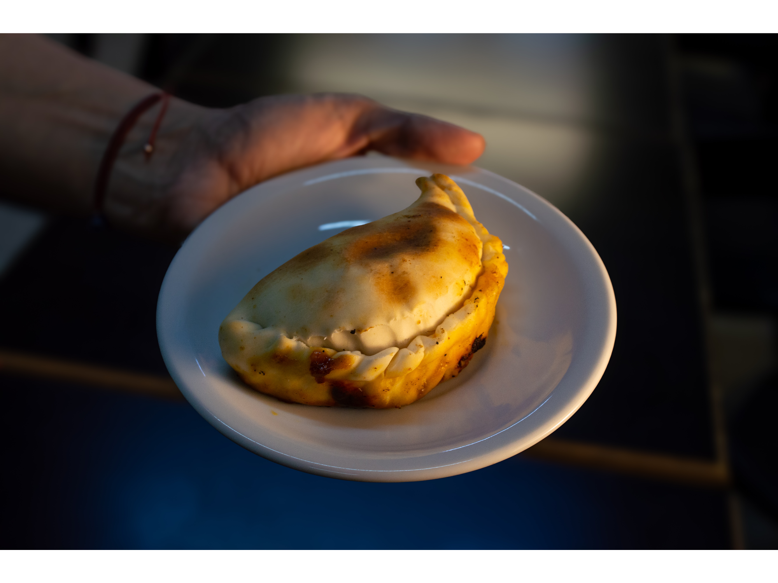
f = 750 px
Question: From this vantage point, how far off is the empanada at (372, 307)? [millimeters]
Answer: It's about 291 millimeters away.

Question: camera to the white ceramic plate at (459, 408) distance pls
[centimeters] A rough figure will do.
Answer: The white ceramic plate at (459, 408) sits about 29 centimeters away.

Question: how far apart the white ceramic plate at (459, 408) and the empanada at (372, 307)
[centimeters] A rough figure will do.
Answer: My estimate is 5 centimeters.

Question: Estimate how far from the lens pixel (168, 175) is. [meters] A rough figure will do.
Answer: I'd estimate 0.43 meters.

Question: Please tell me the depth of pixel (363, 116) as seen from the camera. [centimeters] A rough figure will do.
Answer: 42 centimeters from the camera.

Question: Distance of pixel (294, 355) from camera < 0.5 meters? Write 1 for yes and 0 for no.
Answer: 1

